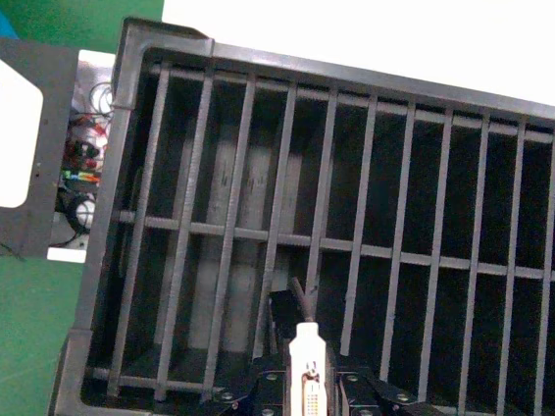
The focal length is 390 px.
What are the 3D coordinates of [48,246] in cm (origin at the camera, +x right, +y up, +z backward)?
(-53.2, -9.0, -88.8)

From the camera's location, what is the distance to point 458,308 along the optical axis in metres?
0.375

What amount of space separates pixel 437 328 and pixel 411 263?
0.097 m

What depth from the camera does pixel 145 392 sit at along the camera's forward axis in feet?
1.100

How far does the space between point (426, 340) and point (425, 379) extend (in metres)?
0.035

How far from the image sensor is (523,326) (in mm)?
387

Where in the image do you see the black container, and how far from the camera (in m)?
[142,153], 0.381 m

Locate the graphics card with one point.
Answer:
(307,393)

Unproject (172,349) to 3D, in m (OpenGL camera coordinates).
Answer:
(-0.094, -0.126, -0.339)

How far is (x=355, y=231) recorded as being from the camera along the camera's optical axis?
35.8 cm

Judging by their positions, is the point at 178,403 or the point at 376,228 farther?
the point at 376,228

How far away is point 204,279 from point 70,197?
0.750 metres

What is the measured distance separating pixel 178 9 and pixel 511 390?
58.8 cm

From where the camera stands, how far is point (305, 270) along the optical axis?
367 millimetres

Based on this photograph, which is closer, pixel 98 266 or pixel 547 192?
pixel 98 266

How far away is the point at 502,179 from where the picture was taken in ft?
1.294

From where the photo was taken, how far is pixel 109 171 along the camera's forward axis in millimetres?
319

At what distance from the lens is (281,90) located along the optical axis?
14.35 inches

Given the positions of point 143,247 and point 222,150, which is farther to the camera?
point 222,150
